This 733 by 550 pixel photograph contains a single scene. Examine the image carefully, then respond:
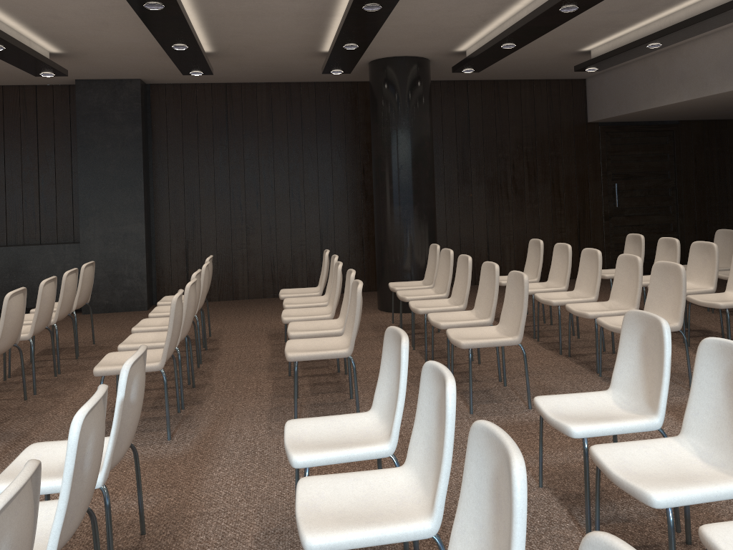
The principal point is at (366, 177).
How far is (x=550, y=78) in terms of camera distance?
32.1 feet

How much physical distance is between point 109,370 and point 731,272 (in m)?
5.26

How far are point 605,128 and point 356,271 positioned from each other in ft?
15.0

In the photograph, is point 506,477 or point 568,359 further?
point 568,359

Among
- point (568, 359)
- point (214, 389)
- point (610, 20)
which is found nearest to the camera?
point (214, 389)

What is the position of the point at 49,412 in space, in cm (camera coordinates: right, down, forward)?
(-231, 171, 456)

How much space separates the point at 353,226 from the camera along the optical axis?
30.7ft

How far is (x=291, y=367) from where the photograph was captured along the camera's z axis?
5.49 metres

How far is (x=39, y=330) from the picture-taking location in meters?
5.16

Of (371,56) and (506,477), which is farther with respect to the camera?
(371,56)

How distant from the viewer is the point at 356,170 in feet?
30.8

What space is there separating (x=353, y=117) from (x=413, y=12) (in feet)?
12.1

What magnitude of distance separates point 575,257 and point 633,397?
7.14 m

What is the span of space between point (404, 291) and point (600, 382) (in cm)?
220

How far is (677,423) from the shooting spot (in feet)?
12.9

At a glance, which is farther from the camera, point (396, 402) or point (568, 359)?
point (568, 359)

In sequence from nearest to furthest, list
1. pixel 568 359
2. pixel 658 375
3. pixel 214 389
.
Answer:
pixel 658 375, pixel 214 389, pixel 568 359

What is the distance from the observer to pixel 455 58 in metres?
7.97

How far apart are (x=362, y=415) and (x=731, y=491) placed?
4.96 feet

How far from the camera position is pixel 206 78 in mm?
8717

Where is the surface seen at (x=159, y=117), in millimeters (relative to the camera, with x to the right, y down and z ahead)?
(-2953, -872, 8970)

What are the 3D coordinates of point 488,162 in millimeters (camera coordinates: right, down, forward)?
(1885, -234, 9691)

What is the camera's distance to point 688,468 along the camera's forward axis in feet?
7.71
